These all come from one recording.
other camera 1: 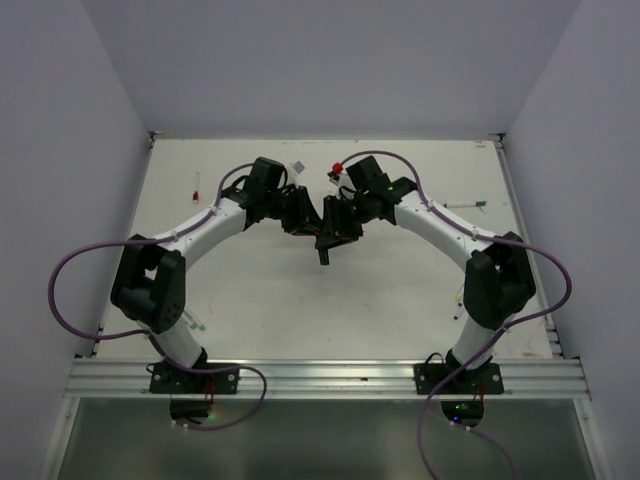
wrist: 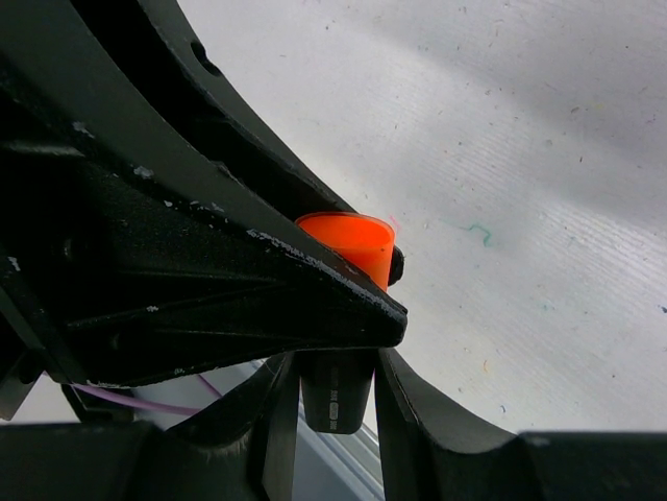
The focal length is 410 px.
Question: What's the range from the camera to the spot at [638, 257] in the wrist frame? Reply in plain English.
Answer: 7.8 inches.

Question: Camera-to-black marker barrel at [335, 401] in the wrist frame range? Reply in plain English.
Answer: 5.6 inches from the camera.

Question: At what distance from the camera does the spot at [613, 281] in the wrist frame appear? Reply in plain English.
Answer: Looks like 8.3 inches.

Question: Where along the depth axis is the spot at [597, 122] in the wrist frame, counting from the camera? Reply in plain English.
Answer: I'd say 7.5 inches.

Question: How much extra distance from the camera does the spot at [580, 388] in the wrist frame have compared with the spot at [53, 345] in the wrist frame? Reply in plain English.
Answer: About 6.1 inches further away.

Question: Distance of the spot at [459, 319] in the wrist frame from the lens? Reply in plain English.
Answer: The camera is 10.9 inches from the spot at [459, 319] in the wrist frame.

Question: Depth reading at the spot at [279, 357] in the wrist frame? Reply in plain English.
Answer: Estimated at 4.8 inches.

